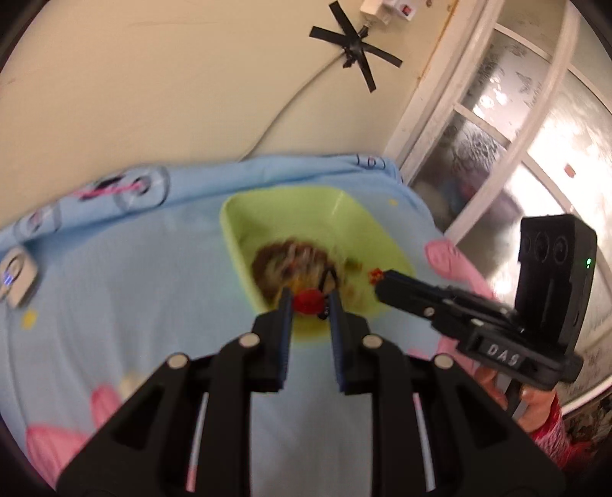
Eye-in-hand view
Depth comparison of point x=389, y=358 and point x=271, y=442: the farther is point x=271, y=442.
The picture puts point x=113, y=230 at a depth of 7.9 in.
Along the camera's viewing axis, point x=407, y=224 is 16.1 in out.
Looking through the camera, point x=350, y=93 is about 13.8 in away.
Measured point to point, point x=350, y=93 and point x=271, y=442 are 19.1 in apart.
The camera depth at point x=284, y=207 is 11.1 in.
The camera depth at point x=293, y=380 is 7.0 in.
